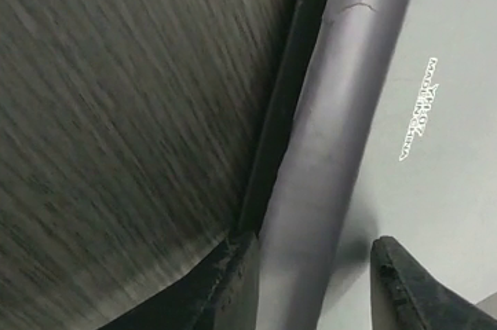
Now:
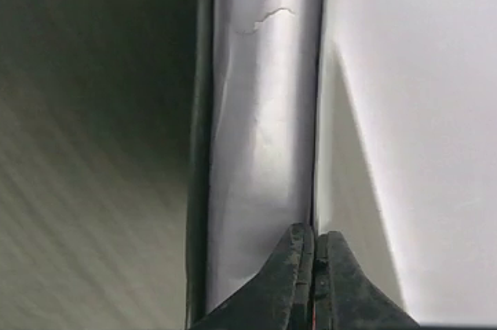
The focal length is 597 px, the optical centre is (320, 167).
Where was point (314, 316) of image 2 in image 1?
on the gripper
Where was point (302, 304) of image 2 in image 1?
on the gripper
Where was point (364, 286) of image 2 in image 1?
on the gripper
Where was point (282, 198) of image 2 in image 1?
moved
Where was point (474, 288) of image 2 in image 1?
out of view
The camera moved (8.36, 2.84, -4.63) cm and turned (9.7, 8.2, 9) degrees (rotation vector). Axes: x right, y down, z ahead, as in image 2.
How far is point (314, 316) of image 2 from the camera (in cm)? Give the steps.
Match in image 1: it moves with the camera, so can't triangulate
Estimated depth ≈ 9.3 cm
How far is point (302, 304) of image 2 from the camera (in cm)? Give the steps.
Match in image 1: it moves with the camera, so can't triangulate
Estimated depth ≈ 9.4 cm
